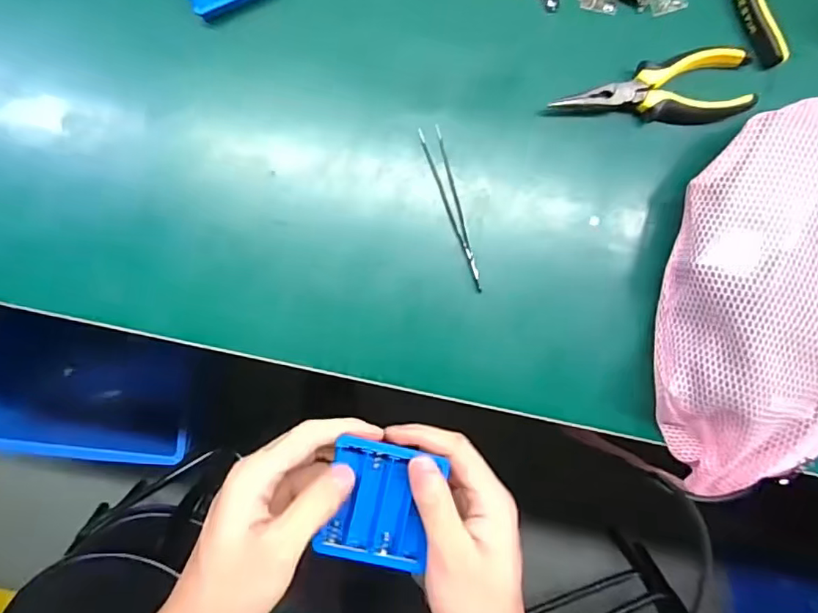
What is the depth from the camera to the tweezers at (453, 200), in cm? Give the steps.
Opposite edges: (423, 129), (477, 293)
Real size parallel to the image plane ≈ 13.5 cm
Size in the image = √((477 − 423)² + (293 − 129)²) = 173 px
Focal length ≈ 540 px
Distance from the camera = focal length × real size ÷ size in the image = 540 × 13.5 ÷ 173 = 42.1 cm
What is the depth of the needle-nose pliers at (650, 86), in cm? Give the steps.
Opposite edges: (546, 110), (750, 60)
Real size parallel to the image plane ≈ 16.4 cm
Size in the image = √((750 − 546)² + (110 − 60)²) = 210 px
Distance from the camera = focal length × real size ÷ size in the image = 540 × 16.4 ÷ 210 = 42.2 cm
